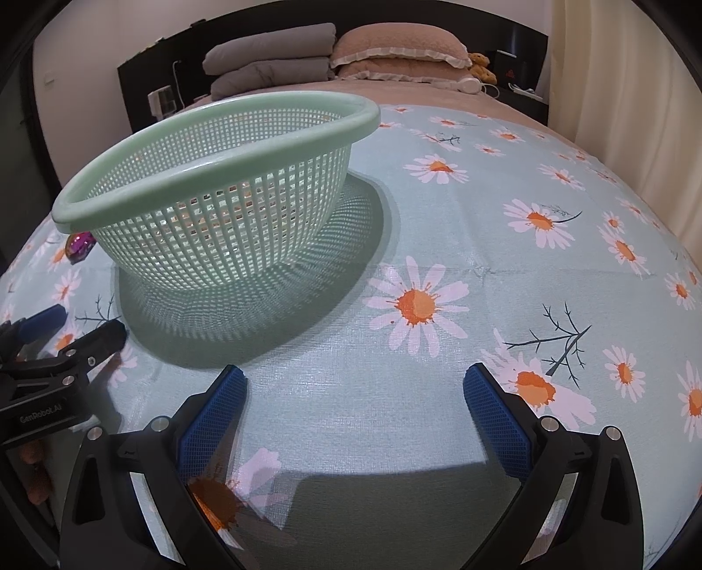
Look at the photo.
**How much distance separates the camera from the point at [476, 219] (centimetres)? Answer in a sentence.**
The estimated depth of the point at [476, 219] from the camera is 16.7 cm.

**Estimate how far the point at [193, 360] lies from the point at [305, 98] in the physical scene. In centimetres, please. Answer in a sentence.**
The segment joining the point at [305, 98] and the point at [193, 360] has a length of 20.5 cm.

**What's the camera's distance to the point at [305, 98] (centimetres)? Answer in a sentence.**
From the viewpoint of this photo, the point at [305, 98] is 17.7 cm away.

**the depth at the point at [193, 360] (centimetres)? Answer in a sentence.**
In this image, the depth of the point at [193, 360] is roughly 11.2 cm.

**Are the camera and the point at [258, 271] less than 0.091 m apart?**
no

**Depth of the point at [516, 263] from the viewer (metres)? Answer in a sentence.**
The point at [516, 263] has a depth from the camera of 0.142 m.

